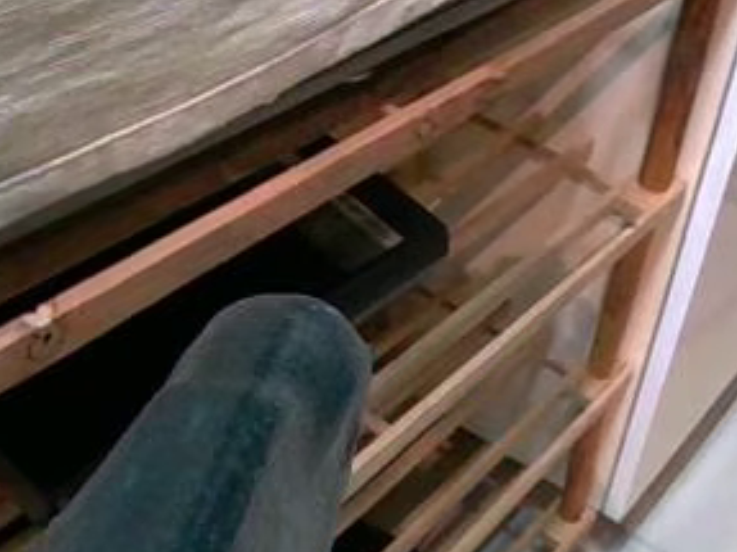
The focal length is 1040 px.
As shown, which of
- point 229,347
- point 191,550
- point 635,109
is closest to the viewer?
point 191,550

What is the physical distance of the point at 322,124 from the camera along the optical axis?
1.252 ft

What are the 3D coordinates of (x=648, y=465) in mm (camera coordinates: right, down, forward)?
(252, 171, 906)

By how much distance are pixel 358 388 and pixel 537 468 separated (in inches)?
26.70

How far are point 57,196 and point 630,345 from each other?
57.7cm

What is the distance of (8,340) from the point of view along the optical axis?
29.2 cm

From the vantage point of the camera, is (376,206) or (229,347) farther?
(376,206)

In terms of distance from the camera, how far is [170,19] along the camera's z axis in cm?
29.5

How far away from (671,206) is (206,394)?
2.162ft

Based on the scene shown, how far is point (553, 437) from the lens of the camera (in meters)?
0.804

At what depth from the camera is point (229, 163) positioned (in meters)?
0.355

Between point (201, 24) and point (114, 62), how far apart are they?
0.098ft

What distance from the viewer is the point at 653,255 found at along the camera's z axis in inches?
28.63

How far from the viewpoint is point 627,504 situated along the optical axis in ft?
2.986

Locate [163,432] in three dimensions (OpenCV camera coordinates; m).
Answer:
(-0.014, 0.011, 0.075)

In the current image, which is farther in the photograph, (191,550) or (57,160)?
(57,160)

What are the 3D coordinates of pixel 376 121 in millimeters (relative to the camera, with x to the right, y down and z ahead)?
(4, -58, 391)

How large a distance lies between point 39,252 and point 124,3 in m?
0.076

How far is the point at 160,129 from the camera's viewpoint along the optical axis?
310mm

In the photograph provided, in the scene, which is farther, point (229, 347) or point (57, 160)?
point (57, 160)

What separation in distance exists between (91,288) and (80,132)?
45 mm

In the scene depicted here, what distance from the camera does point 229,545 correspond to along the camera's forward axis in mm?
67

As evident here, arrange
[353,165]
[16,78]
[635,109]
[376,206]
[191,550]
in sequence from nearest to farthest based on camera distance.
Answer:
1. [191,550]
2. [16,78]
3. [353,165]
4. [376,206]
5. [635,109]
